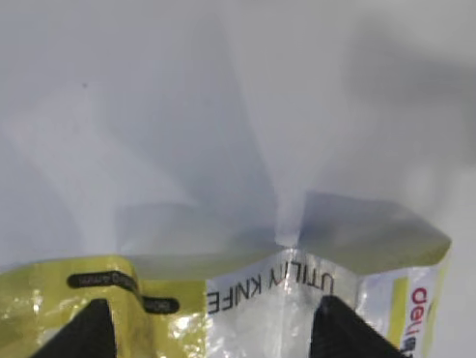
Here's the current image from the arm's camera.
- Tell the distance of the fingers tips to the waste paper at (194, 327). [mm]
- 6 mm
